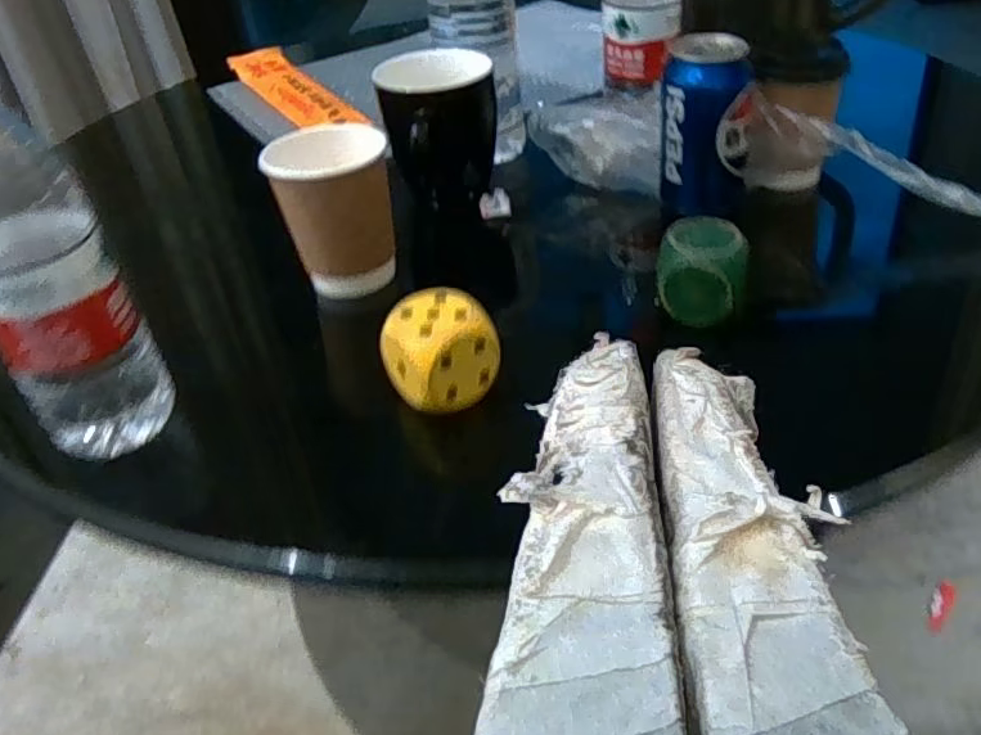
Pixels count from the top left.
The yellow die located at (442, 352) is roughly 6 centimetres across.
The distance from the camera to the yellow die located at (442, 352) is 44 centimetres.
